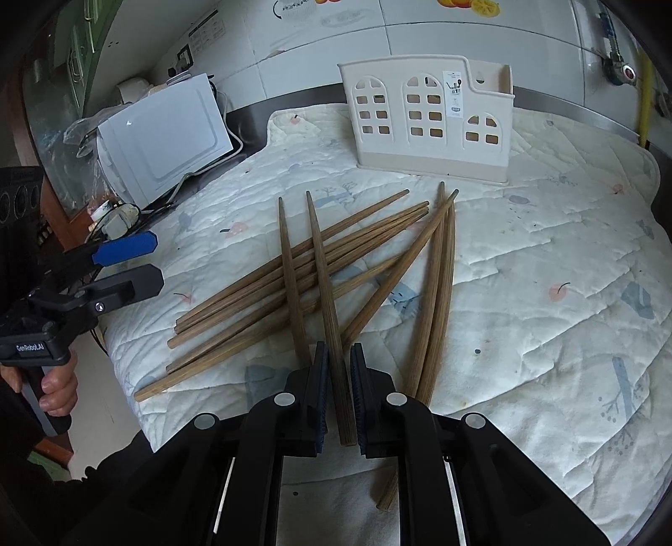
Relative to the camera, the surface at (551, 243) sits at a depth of 156 mm.
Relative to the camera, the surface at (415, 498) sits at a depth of 41 mm.
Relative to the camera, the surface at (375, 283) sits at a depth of 166 mm.
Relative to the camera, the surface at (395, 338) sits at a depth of 136 mm.
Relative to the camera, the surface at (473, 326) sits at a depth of 128 mm.
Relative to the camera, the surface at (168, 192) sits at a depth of 485 mm.
